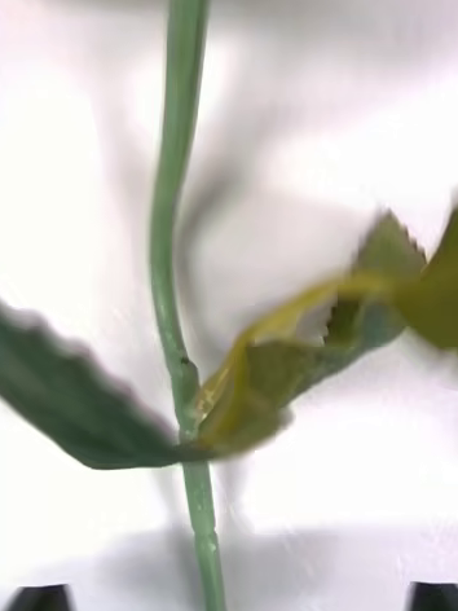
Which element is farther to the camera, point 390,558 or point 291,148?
point 390,558

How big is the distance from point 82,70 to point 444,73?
63 mm

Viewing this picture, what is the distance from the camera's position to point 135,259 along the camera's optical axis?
0.330 ft

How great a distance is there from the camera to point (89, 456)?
11.4cm

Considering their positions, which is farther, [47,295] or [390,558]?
[390,558]

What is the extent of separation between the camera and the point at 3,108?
92 millimetres

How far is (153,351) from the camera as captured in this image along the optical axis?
107 millimetres

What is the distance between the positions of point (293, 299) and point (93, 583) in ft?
0.301

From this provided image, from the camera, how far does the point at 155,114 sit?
0.305 ft

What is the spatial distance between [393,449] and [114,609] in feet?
0.281

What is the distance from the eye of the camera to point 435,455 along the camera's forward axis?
11.5cm

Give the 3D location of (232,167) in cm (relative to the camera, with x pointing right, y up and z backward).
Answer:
(0.1, 2.5, -9.6)

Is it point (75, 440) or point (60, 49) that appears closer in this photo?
point (60, 49)

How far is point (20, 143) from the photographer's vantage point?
94 millimetres

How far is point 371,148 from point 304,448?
6.5 cm

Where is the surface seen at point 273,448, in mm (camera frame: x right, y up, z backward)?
(10, -33, -114)

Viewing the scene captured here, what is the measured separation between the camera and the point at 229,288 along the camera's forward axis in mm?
103

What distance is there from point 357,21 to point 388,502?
101 mm

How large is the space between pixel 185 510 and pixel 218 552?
0.015m

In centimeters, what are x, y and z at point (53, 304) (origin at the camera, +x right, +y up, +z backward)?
(-3.6, 0.0, -10.3)

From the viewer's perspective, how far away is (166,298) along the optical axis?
0.338 ft
